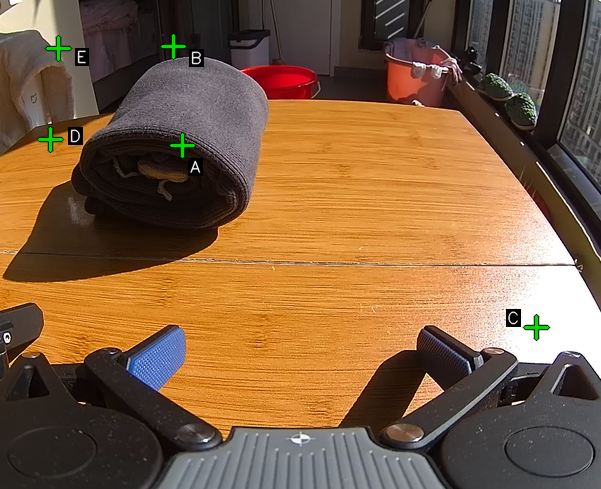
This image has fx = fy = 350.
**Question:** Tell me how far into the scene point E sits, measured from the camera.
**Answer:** 66.7 centimeters

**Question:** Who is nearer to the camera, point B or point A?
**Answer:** point A

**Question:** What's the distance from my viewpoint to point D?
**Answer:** 36.8 centimeters

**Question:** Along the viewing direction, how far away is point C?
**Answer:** 16.0 centimeters

